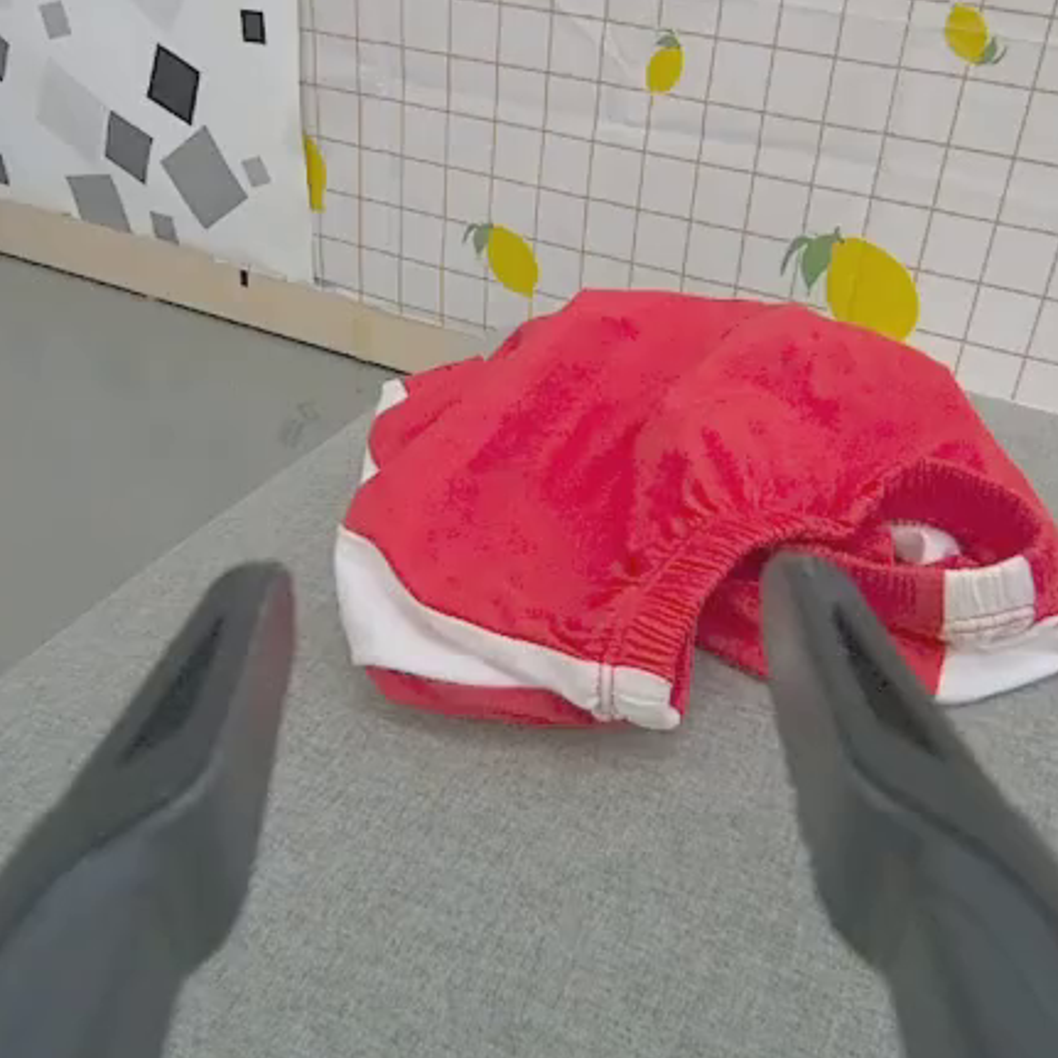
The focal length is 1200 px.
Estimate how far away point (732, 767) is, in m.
0.297
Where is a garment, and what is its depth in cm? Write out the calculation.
Position in the image: (683, 484)
Opposite edges: (349, 510), (1046, 510)
Size in the image = 1046 - 349 = 697 px
True size ≈ 19.0 cm
Depth = focal length · true size / size in the image = 1200 · 19.0 / 697 = 32.7 cm
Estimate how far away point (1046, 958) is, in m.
0.067
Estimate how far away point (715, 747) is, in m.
0.303
